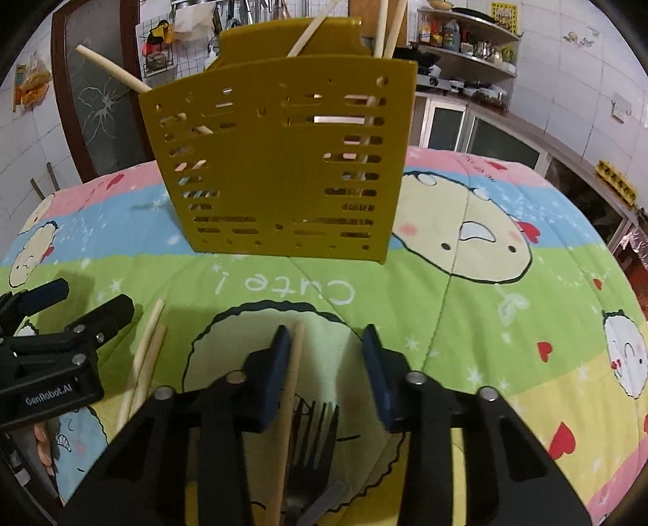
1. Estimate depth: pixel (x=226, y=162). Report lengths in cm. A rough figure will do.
12
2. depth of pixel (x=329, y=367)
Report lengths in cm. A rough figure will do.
12
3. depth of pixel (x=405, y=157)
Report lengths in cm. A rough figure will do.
12
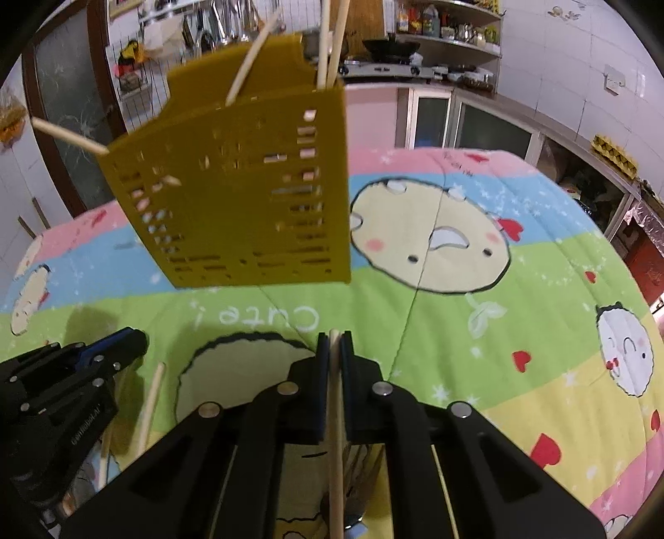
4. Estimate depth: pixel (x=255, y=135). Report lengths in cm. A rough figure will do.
10
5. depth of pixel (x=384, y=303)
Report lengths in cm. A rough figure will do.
16
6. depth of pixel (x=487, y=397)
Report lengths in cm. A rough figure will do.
11
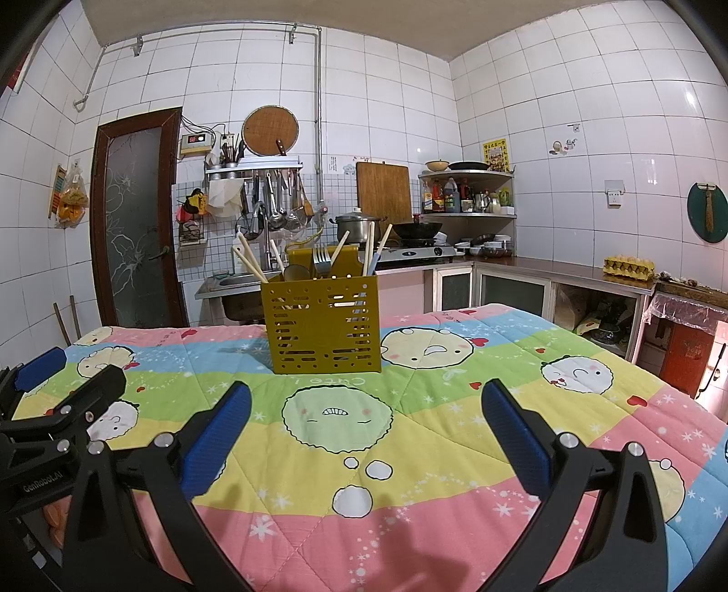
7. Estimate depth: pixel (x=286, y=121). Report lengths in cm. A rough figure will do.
149
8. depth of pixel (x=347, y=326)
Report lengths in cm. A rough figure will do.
36
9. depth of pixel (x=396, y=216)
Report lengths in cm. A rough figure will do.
196
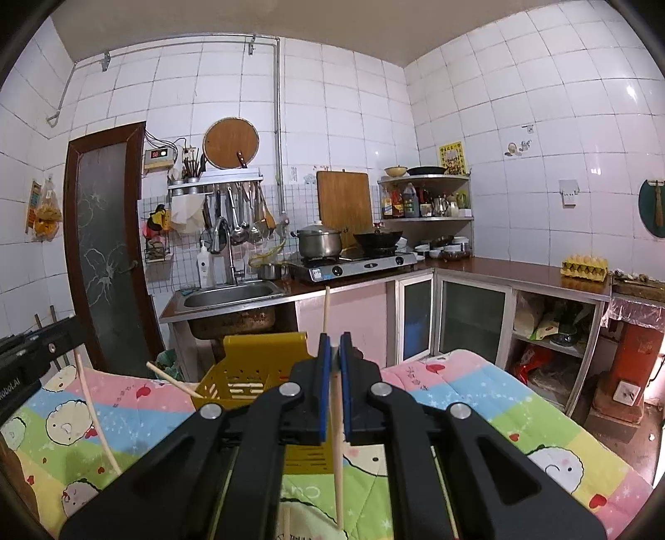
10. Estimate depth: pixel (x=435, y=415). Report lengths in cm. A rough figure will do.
7
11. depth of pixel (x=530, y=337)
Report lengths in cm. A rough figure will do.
100
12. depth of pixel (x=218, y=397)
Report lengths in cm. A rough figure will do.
28
